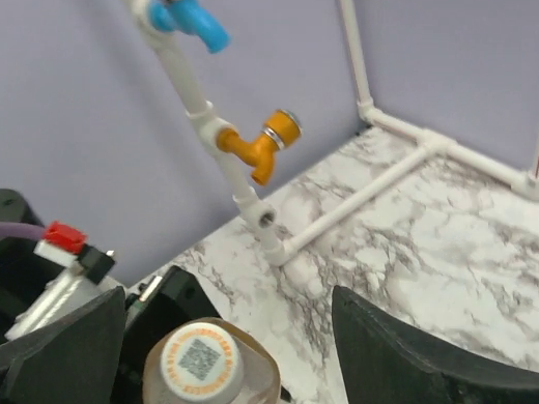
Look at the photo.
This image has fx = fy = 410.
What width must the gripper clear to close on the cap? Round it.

Approximately 3 cm.

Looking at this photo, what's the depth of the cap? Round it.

Estimated at 15 cm.

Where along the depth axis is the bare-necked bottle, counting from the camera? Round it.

Close to 14 cm.

